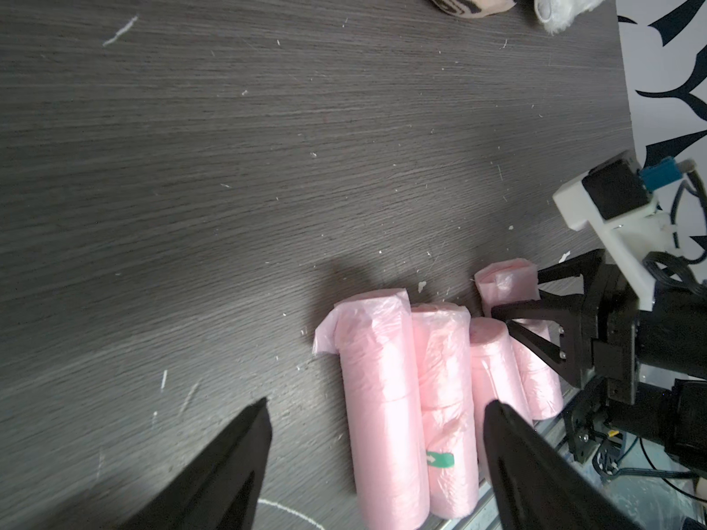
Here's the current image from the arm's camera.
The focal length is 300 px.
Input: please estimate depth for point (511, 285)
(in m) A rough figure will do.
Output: 0.25m
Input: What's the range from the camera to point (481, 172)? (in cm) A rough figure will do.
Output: 28cm
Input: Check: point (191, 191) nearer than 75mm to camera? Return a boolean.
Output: False
